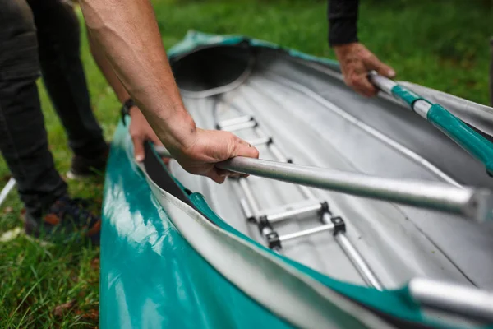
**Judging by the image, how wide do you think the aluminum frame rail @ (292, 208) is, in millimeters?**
185

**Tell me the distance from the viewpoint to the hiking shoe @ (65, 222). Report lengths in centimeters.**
187.6

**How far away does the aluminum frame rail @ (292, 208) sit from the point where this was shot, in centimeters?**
176.3

